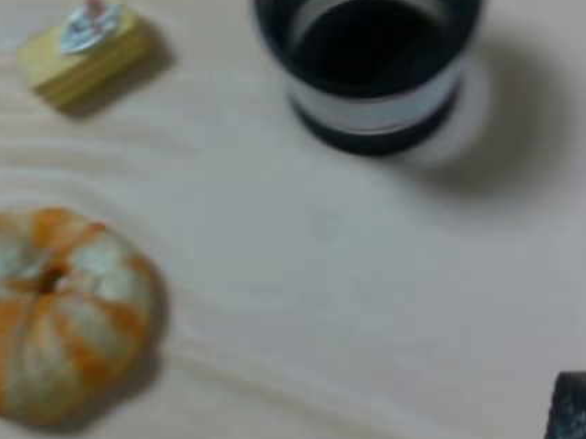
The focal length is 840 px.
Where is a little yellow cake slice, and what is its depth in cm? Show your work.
Location: (72, 58)
Opposite edges: (29, 85), (134, 14)
Size in pixels = √((134 - 29)² + (85 - 14)²) = 127 px
Actual size ≈ 6.4 cm
Depth = focal length · actual size / size in pixels = 840 · 6.4 / 127 = 42.3 cm
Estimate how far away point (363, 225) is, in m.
0.409
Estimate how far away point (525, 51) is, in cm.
41.0
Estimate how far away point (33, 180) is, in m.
0.450
